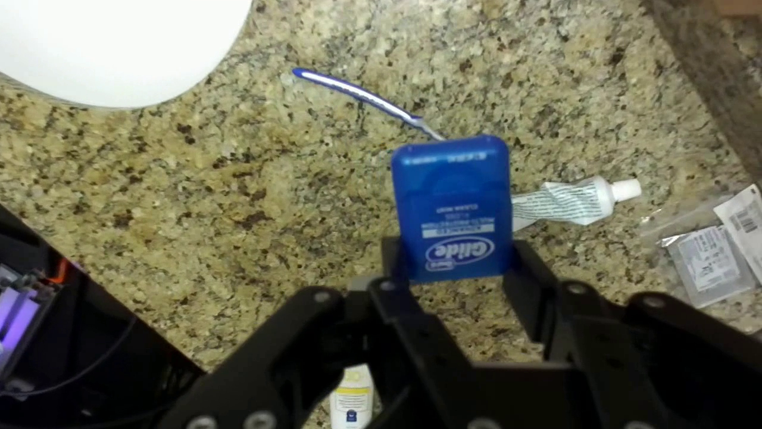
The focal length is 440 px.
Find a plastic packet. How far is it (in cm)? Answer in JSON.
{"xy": [709, 262], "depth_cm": 41.3}
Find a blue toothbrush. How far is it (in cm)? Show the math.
Pixel: (358, 92)
Endpoints: (298, 68), (429, 127)
Span in pixels = sqrt((429 - 298)**2 + (127 - 68)**2) = 144 px
Actual span ~ 12.0 cm
Depth = focal length * actual span / span in pixels = 440 * 12.0 / 144 = 36.7 cm
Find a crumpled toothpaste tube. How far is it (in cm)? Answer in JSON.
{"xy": [572, 201], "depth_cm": 36.3}
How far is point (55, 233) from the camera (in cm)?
44.2
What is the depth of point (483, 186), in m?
0.153
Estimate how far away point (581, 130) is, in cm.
37.2
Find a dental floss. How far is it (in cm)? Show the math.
Pixel: (453, 202)
Endpoints: (448, 140), (462, 279)
Span in pixels = sqrt((462 - 448)**2 + (279 - 140)**2) = 140 px
Actual span ~ 5.2 cm
Depth = focal length * actual span / span in pixels = 440 * 5.2 / 140 = 16.3 cm
